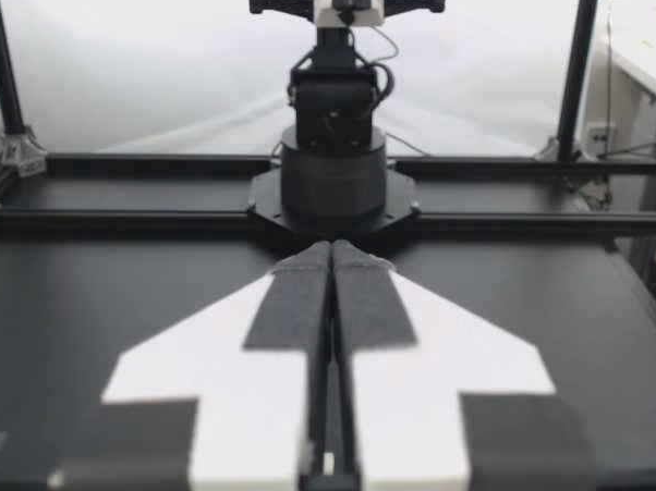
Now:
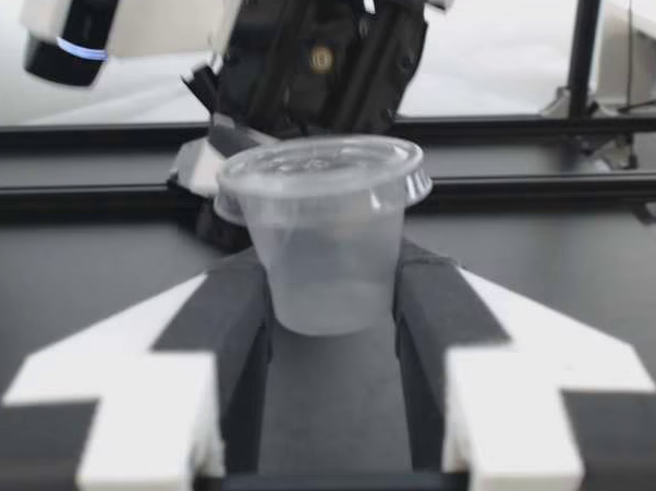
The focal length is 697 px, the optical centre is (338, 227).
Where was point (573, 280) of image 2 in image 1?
[553, 297]
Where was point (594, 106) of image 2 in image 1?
[578, 153]
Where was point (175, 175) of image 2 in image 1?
[254, 205]
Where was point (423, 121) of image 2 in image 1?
[444, 160]
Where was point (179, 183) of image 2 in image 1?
[256, 211]
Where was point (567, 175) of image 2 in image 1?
[550, 214]
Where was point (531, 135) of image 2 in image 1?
[526, 175]
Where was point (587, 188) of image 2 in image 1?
[568, 225]
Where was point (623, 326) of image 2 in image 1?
[585, 331]
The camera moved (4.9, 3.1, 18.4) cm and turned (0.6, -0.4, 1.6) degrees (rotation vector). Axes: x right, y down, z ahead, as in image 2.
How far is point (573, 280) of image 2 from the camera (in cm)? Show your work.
In image 1: (553, 297)
Lens distortion: small
Without the rotation = (553, 297) rotated by (-0.6, 0.4, -1.6) degrees = (561, 298)
Shift in y = 298 - 280 = 18 px
Pixels from centre = 298 - 227 = 71 px
Depth = (focal length * move down - pixels from centre * move ahead) / shift = (697 * 3.1 - 71 * 18.4) / 18 = (2160.7 - 1306.4) / 18 = 854.3 / 18 = 47.5 cm
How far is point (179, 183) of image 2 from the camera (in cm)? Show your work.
In image 1: (256, 211)
Lens distortion: small
Without the rotation = (256, 211) rotated by (-0.6, 0.4, -1.6) degrees = (261, 221)
Shift in x = 261 - 179 = 82 px
Pixels from centre = 261 - 338 = -77 px
Depth = (focal length * move right - pixels from centre * move ahead) / shift = (697 * 4.9 - (-77) * 18.4) / 82 = (3415.3 - (-1416.8)) / 82 = 4832.1 / 82 = 58.9 cm
